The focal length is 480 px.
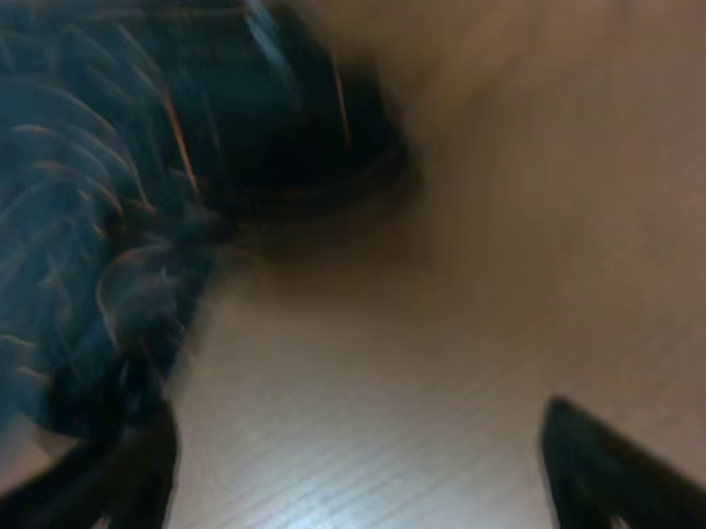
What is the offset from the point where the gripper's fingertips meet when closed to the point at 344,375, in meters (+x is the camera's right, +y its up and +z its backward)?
(-0.004, -0.009, -0.091)

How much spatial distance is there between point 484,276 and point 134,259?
14.0 cm

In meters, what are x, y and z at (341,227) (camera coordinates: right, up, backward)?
(-0.004, 0.015, -0.191)

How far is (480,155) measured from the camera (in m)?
0.19

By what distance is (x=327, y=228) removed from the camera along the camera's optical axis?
7.54 inches

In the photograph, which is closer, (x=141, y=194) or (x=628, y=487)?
(x=628, y=487)

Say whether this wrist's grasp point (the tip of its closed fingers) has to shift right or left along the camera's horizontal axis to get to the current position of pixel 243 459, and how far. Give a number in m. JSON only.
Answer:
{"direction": "left", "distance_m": 0.043}

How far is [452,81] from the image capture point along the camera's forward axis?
0.642 feet

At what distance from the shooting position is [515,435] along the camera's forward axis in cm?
18.1

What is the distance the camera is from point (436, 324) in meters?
0.19

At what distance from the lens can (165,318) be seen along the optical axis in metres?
0.19

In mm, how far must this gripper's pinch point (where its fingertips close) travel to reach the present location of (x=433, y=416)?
96

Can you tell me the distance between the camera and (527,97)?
194 mm

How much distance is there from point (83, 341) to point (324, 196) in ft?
0.37

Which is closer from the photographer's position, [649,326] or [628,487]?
[628,487]

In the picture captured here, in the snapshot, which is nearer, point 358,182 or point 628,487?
point 628,487

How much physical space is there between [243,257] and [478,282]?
94 millimetres

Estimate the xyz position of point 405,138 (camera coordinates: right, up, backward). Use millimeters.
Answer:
(21, 51, -194)

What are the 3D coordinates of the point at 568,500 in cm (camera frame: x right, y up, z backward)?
(3.8, -4.2, -8.4)

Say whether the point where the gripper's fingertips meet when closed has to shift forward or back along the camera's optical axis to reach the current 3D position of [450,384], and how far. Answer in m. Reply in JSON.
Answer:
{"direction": "forward", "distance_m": 0.089}

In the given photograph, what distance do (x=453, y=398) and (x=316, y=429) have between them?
0.05 metres

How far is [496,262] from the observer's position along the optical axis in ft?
0.62

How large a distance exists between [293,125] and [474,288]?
0.10 meters

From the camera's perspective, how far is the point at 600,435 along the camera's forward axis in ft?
0.25

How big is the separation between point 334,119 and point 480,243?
7.8 centimetres
